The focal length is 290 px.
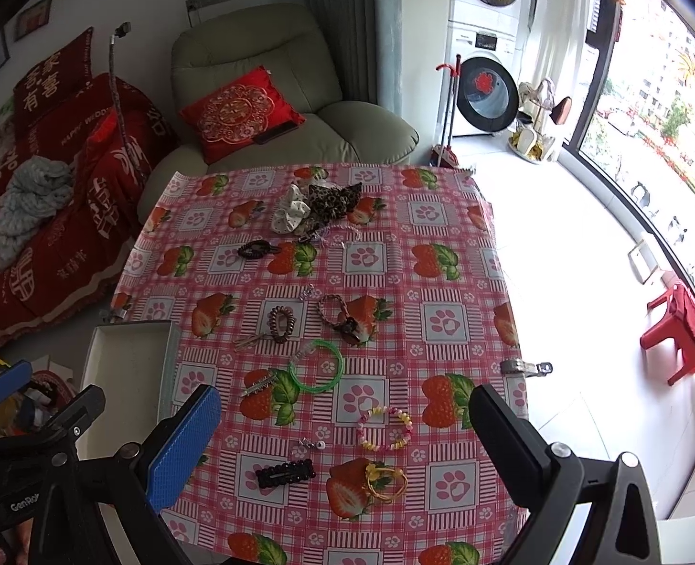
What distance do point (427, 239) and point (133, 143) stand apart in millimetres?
1303

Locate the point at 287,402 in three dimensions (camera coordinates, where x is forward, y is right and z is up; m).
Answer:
(0.377, -0.083, -0.165)

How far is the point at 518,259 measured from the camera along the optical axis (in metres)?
1.26

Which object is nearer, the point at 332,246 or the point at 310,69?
the point at 332,246

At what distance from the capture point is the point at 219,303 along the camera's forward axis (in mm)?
471

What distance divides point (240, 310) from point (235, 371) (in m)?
0.10

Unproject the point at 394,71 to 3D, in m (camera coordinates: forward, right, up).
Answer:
(0.968, 0.192, 0.867)

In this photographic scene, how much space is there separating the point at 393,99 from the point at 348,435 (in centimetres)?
124.2

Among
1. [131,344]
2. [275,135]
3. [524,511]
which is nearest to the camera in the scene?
[524,511]

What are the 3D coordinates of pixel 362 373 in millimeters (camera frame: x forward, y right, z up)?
(396, 22, -127)

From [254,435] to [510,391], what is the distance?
0.38m

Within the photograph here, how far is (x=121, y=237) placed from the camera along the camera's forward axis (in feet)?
3.08

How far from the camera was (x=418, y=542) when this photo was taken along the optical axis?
0.26 m

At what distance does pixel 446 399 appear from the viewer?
1.213ft

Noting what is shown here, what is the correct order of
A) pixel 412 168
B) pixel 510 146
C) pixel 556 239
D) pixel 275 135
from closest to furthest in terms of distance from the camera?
pixel 412 168
pixel 275 135
pixel 556 239
pixel 510 146

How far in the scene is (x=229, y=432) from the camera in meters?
0.35

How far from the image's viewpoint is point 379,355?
16.23 inches

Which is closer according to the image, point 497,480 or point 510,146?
point 497,480

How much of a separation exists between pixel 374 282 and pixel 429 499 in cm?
34.3

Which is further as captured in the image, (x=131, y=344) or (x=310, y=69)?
(x=310, y=69)

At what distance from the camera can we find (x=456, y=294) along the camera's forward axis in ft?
1.53

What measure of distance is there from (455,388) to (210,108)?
1.26m

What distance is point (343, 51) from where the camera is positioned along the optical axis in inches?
41.49
